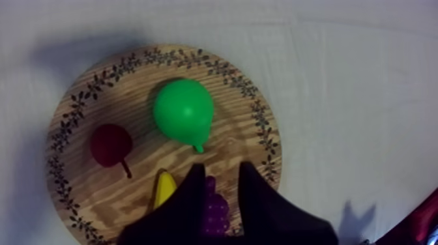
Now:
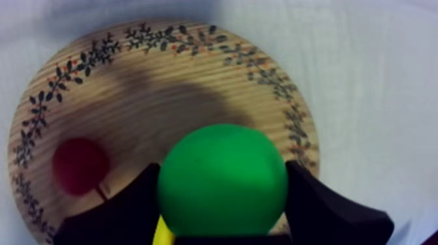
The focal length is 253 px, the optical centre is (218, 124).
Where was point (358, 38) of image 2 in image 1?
[303, 52]
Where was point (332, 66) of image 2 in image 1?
[283, 73]
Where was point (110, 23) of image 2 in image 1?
[131, 47]
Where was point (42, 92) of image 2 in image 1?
[82, 92]
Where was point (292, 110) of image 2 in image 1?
[256, 104]
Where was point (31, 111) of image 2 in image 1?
[71, 106]
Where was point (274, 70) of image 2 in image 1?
[241, 77]
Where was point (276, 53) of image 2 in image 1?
[242, 66]
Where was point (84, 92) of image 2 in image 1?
[113, 92]
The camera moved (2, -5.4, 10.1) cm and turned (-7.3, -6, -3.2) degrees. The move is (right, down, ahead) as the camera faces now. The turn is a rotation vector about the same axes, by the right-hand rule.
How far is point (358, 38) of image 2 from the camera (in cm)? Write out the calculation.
In image 1: (303, 52)
Lens distortion: too large to triangulate
Estimated depth ≈ 24.8 cm
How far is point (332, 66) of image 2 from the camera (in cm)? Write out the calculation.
In image 1: (283, 73)
Lens distortion: too large to triangulate
Estimated depth ≈ 24.8 cm
